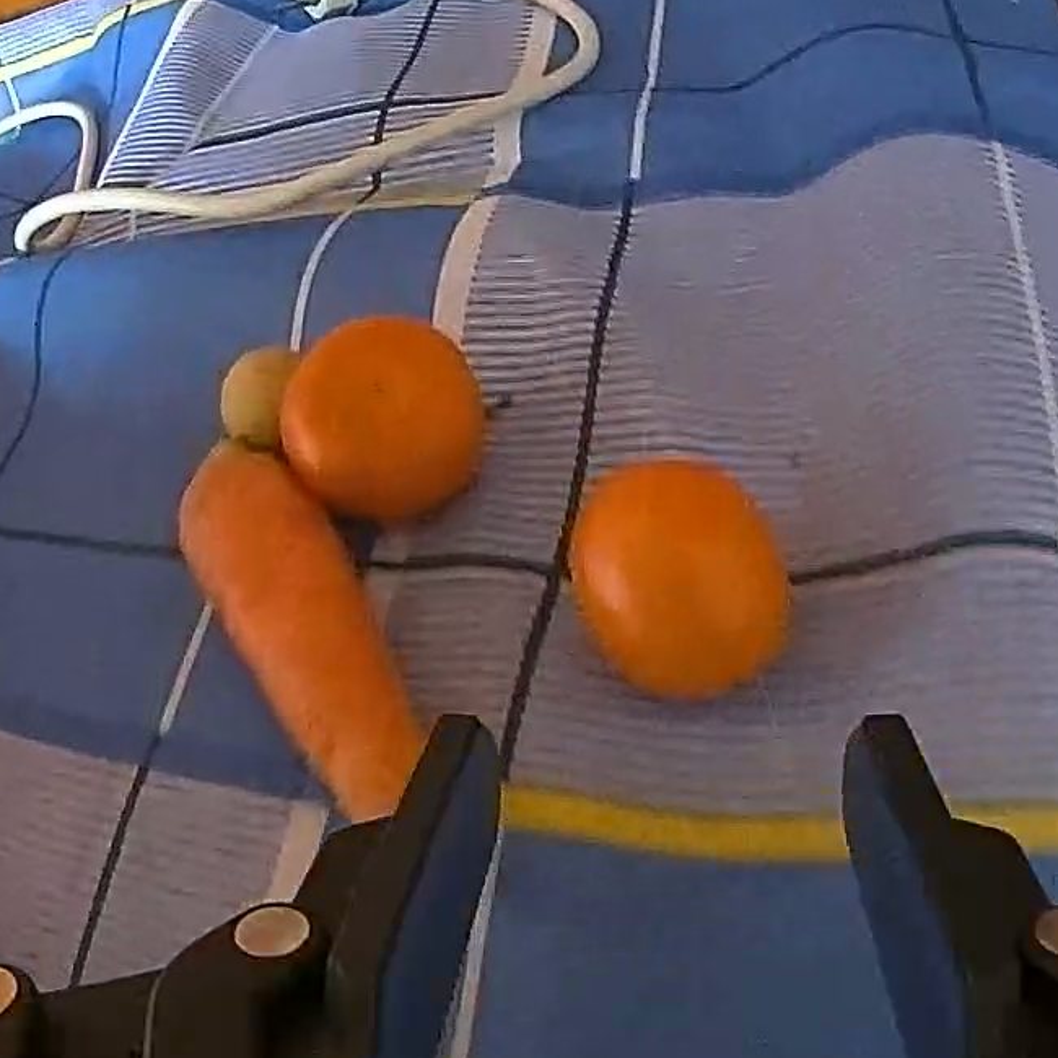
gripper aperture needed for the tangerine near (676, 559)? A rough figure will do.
3 cm.
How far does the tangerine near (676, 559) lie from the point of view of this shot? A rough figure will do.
15 cm.
